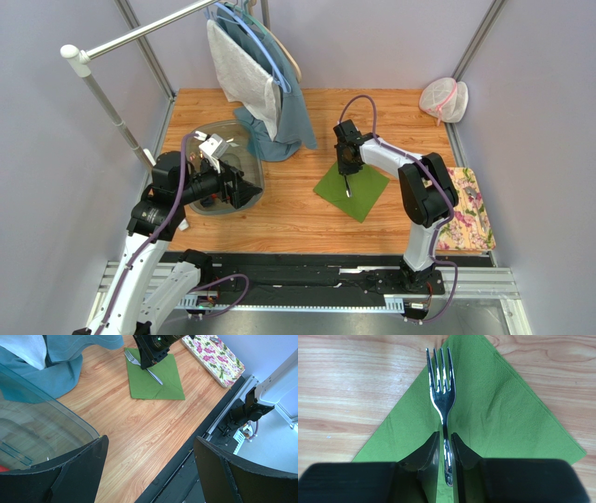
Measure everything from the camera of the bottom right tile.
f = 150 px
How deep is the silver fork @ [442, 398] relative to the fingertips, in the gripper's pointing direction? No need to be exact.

0.02 m.

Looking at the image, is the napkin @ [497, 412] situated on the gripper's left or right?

Right.

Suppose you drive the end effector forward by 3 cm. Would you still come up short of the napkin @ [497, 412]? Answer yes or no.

No.

